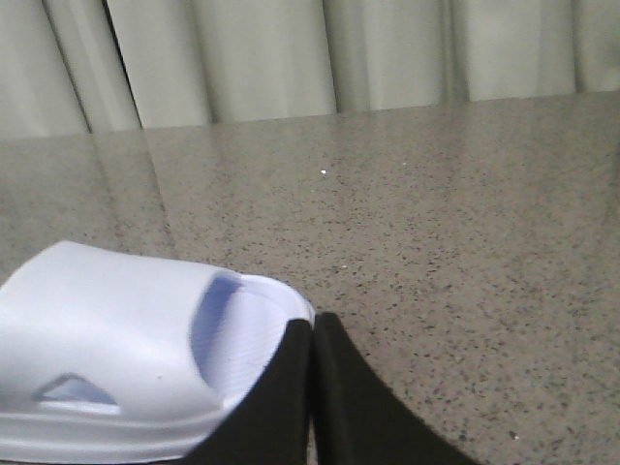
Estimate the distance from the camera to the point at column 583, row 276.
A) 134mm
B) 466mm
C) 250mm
C
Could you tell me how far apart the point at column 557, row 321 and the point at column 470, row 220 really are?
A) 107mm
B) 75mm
A
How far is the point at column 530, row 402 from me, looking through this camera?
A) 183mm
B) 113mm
A
